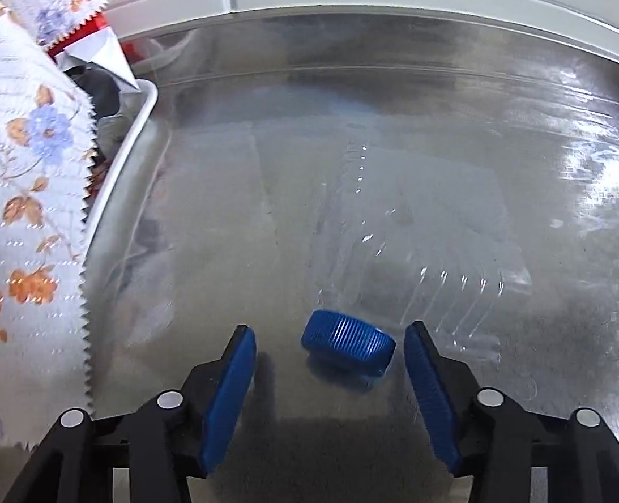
Assess if the spot at 318,499 is at a larger distance from the camera than the spot at 329,134. Return a boolean.
Answer: False
Find the depth of the spot at 332,387. Measure in mm.
Answer: 126 mm.
Taking depth into account, what's the distance between the spot at 329,134 and the spot at 448,133, in mm?
Answer: 76 mm.
Tell me the distance between the camera and the spot at 423,332. Measure in mm.
Answer: 106 mm.
Next: the spot at 448,133 or the spot at 394,46, which is closer to the camera?
Answer: The spot at 448,133.
What's the distance to the spot at 393,455 from the camera position, in mm?
Answer: 110 mm.
